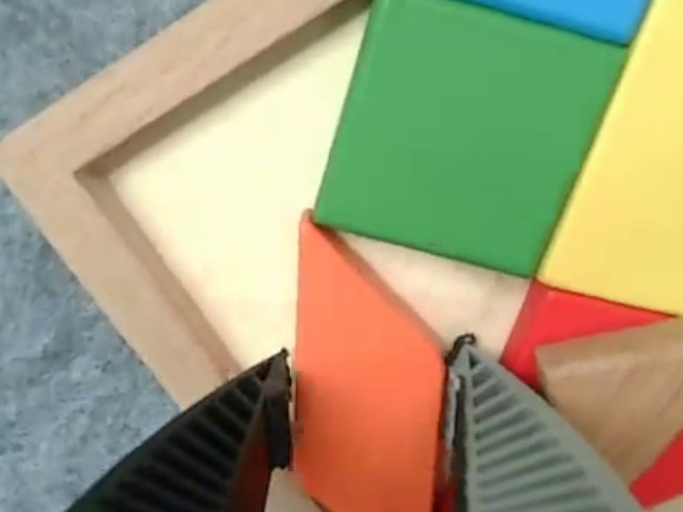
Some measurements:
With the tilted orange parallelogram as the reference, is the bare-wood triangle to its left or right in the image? right
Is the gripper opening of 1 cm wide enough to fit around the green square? no
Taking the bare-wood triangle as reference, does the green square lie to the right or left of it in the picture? left
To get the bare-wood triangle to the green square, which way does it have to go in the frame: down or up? up
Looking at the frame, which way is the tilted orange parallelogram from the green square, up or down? down
